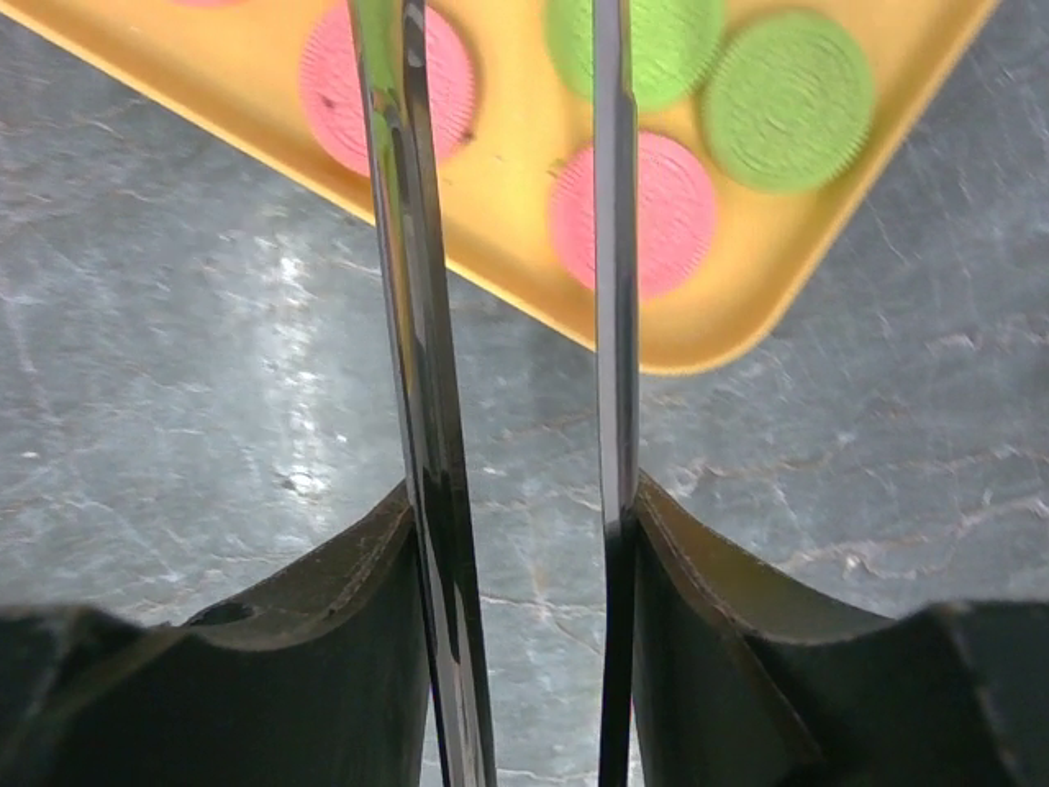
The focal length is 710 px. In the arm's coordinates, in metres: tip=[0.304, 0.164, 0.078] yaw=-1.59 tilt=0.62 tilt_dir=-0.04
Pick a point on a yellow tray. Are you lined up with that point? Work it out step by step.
Yellow tray: at (510, 205)
Going straight down, the gripper lands at: (528, 395)
Offset right in the image ≈ -0.004 m
Offset up in the image ≈ 0.055 m
Image right, in the arm's axes = (cos(yaw), sin(yaw)) = (cos(-1.59), sin(-1.59)) = (-0.019, -1.000)
Image up, in the arm's axes = (-sin(yaw), cos(yaw)) = (1.000, -0.019)
Move = offset right × image right + offset up × image up = -0.004 × (-0.019, -1.000) + 0.055 × (1.000, -0.019) = (0.055, 0.003) m
New position = tip + move = (0.304, 0.164) + (0.055, 0.003) = (0.359, 0.167) m
Length of the move = √(0.055² + 0.003²) = 0.055 m
Lined up (within 0.02 m)? 0.055 ≥ 0.02, so no
